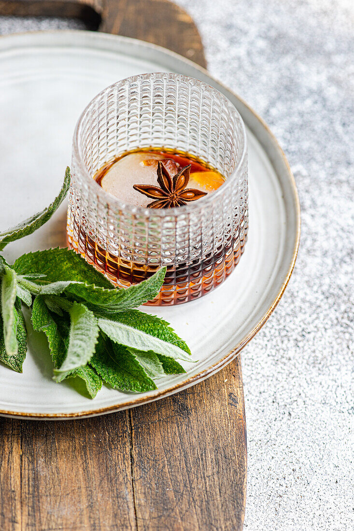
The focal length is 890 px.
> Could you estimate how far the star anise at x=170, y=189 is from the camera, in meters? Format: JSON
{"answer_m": 0.451}
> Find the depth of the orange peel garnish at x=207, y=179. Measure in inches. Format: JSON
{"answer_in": 18.2}
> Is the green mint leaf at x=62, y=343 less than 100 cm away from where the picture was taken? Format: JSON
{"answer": true}
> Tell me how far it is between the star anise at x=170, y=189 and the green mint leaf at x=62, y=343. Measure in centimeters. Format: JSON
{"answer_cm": 9.8}
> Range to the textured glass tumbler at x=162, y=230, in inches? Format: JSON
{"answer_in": 15.9}
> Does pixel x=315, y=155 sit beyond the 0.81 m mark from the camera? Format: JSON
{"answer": false}
